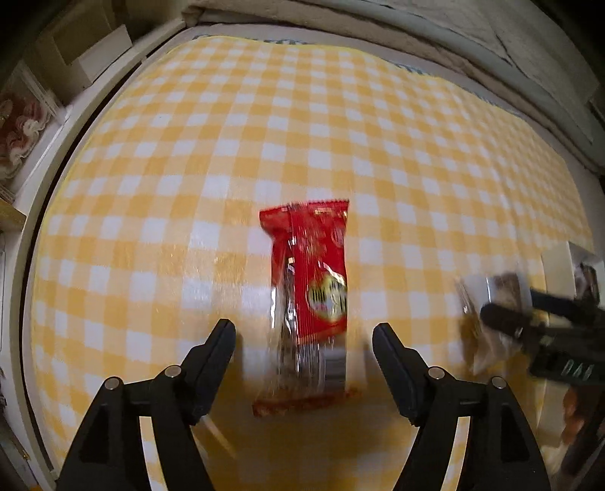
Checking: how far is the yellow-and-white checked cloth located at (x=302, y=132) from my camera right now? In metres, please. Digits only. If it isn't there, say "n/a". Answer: 0.180
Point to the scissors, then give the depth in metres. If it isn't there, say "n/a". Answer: n/a
